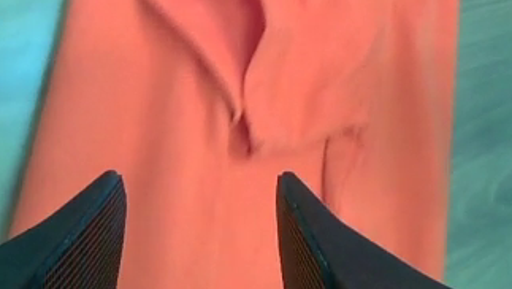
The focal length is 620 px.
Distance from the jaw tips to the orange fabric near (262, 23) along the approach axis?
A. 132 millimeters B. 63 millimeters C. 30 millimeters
A
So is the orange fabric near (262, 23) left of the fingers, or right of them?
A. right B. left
A
